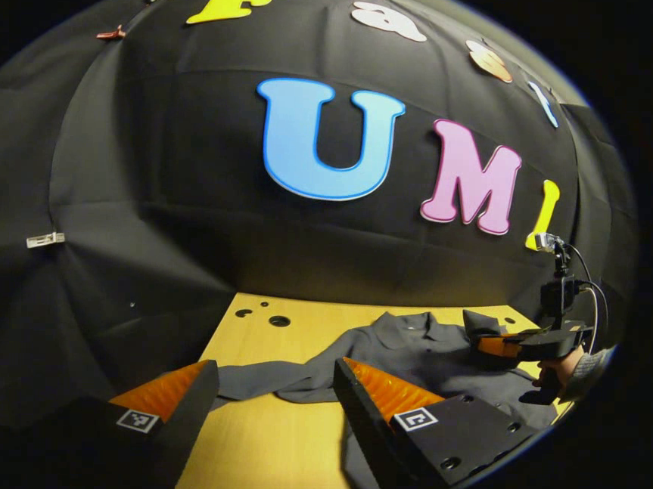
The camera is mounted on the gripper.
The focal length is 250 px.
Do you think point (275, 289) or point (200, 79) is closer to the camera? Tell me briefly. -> Closer: point (200, 79)
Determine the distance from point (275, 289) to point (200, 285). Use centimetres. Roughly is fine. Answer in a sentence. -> I get 21 cm.
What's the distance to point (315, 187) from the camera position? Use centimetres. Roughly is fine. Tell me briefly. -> Roughly 52 cm.
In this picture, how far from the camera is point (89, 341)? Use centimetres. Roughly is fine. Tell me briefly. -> Around 32 cm.
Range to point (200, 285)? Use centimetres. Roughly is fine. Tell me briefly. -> Around 59 cm.
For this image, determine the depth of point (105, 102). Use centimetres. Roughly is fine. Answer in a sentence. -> The depth is 30 cm.
